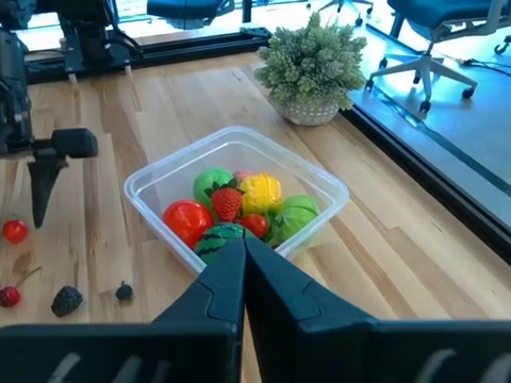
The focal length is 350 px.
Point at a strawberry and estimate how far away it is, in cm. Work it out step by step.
Position in the image: (225, 195)
Edge pixels: (212, 207), (241, 194)
Apparent size = √((241 - 212)² + (207 - 194)²) = 32 px
Physical size ≈ 3.3 cm
Depth = focal length · physical size / apparent size = 350 · 3.3 / 32 = 36.1 cm
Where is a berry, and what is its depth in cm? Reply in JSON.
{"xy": [66, 302], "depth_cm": 31.4}
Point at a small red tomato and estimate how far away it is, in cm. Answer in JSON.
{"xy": [187, 217], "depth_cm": 33.7}
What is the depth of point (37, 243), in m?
0.380
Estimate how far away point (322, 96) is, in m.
0.470
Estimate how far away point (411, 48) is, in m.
3.158
